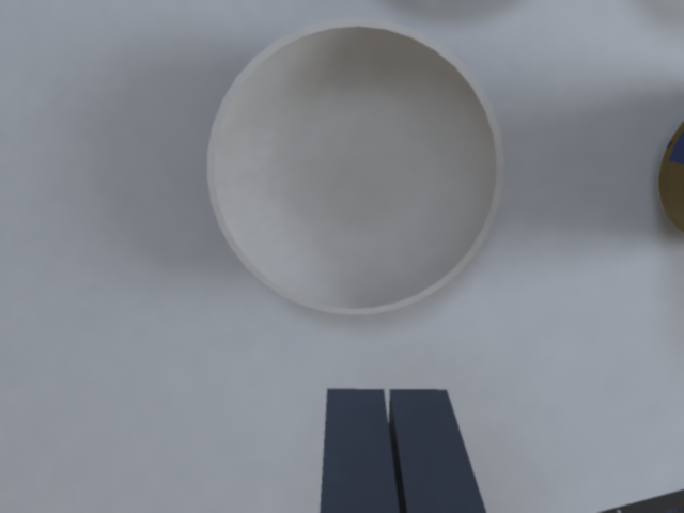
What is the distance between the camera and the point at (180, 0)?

approximately 0.209m

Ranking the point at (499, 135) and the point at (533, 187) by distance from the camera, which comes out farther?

the point at (533, 187)

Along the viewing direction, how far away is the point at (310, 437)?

approximately 0.283m

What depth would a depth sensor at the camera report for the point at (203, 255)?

approximately 0.247m

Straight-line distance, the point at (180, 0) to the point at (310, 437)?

approximately 0.234m

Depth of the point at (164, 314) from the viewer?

approximately 0.259m

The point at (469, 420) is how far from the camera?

approximately 0.275m

